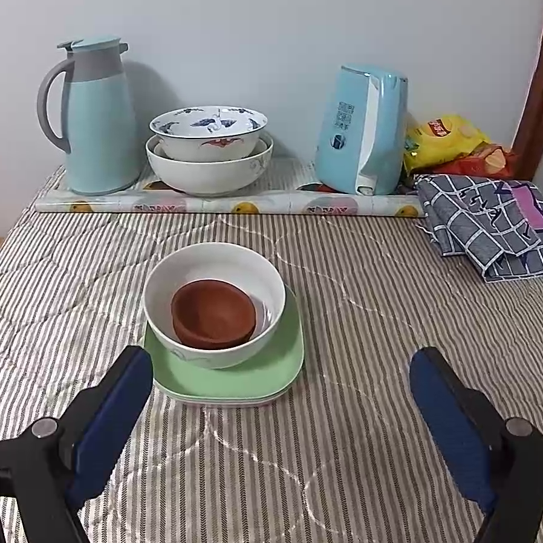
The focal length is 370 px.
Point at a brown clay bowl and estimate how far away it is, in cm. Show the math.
Pixel: (214, 315)
Opposite edges: (171, 314), (256, 314)
Size in pixels = 256 − 171 = 85 px
True size ≈ 7.1 cm
Depth = focal length × true size ÷ size in pixels = 370 × 7.1 ÷ 85 = 30.9 cm
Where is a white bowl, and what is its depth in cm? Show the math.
Pixel: (231, 263)
Opposite edges: (146, 281), (277, 324)
Size in pixels = √((277 − 146)² + (324 − 281)²) = 138 px
True size ≈ 12.2 cm
Depth = focal length × true size ÷ size in pixels = 370 × 12.2 ÷ 138 = 32.7 cm
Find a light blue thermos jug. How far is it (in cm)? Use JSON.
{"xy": [100, 141], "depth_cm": 48.7}
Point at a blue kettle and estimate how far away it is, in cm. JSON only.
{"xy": [363, 130], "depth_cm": 51.6}
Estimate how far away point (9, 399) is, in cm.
26.8
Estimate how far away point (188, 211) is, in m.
0.512
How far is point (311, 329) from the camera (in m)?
0.383
